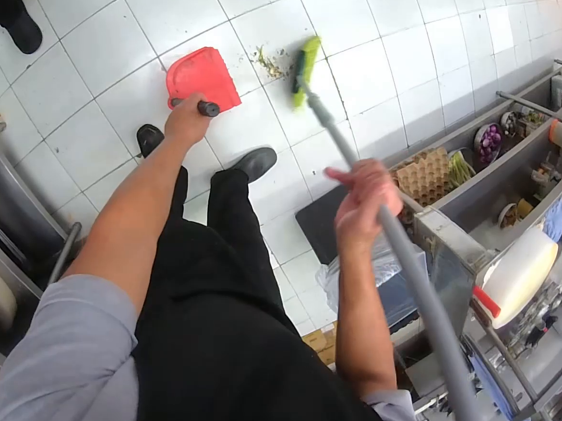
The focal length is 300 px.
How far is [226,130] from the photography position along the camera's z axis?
1.195 meters

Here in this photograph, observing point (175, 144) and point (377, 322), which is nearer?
point (377, 322)

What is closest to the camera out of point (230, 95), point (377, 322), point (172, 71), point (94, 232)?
point (94, 232)

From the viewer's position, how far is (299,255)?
5.294ft

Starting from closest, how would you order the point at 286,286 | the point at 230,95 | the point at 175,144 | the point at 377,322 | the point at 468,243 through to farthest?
1. the point at 377,322
2. the point at 175,144
3. the point at 468,243
4. the point at 230,95
5. the point at 286,286

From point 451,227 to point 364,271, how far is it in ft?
2.188

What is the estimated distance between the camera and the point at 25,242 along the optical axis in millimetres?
908

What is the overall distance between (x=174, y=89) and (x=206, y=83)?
0.128 meters

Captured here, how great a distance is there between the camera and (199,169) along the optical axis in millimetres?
1208

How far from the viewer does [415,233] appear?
98.6 cm

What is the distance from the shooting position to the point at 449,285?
95.0cm

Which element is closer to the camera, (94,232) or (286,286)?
(94,232)

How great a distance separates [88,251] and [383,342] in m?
0.424

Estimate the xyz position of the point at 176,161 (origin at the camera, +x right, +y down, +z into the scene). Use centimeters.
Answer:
(-17.5, -8.3, 47.2)

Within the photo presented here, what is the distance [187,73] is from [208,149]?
0.344m

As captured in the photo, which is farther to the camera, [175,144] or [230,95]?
[230,95]

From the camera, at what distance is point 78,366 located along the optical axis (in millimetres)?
162

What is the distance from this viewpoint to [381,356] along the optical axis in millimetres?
394

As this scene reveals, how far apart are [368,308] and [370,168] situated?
0.646ft

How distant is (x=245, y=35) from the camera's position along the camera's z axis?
0.993 meters

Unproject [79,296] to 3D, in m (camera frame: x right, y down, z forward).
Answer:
(-0.169, 0.074, 0.202)

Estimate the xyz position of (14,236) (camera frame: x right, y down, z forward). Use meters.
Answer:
(-1.151, 0.116, 0.894)

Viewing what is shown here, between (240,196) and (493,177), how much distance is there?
1.129 meters
